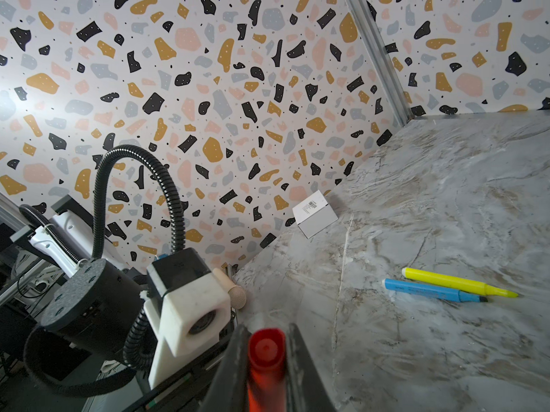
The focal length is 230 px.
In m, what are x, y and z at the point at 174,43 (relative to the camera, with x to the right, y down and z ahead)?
(-0.257, -0.385, 0.574)

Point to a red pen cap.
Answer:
(266, 353)

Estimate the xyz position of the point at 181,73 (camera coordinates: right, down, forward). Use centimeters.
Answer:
(-24.7, -32.4, 59.5)

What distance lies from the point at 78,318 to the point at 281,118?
0.630 m

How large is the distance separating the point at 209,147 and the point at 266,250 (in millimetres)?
323

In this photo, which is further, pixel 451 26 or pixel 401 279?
pixel 451 26

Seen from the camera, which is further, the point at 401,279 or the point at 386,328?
the point at 401,279

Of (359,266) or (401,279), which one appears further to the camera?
(359,266)

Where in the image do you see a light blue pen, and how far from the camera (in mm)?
[430,289], 324 mm

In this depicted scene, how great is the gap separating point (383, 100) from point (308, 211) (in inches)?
17.17

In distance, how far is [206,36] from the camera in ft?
1.924

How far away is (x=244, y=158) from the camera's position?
0.687m

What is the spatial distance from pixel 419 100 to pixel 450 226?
45.6 centimetres

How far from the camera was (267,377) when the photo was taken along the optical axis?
0.221 feet

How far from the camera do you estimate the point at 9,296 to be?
0.627 metres

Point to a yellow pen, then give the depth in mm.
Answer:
[455,282], 313 mm

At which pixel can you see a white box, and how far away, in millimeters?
(315, 213), 571 millimeters

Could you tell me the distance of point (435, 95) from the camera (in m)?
0.637

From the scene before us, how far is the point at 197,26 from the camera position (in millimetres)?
577

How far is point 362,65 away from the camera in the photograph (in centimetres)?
69.2

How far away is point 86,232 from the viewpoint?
332mm
